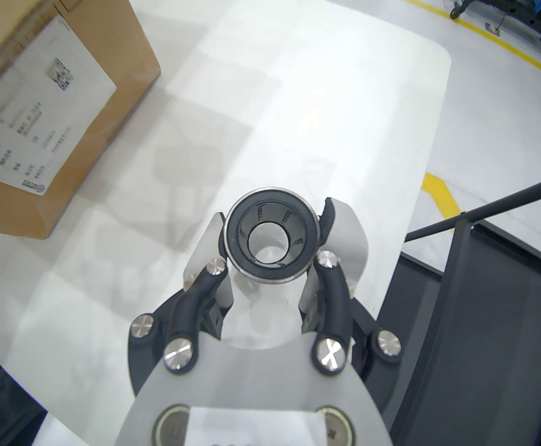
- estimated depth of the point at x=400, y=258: 75 cm
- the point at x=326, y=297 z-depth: 8 cm
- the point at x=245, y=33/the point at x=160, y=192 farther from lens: the point at x=245, y=33
